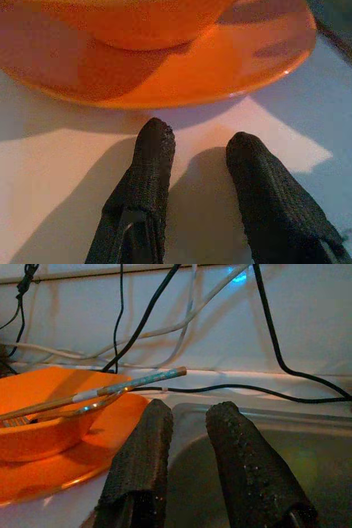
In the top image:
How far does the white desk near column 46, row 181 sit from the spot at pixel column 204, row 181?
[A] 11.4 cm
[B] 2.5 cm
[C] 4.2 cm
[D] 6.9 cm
D
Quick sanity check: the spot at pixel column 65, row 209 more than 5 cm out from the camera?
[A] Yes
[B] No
A
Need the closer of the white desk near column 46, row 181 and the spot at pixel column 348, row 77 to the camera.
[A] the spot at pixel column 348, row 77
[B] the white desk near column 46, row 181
B
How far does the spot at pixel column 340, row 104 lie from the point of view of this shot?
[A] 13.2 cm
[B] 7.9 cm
A
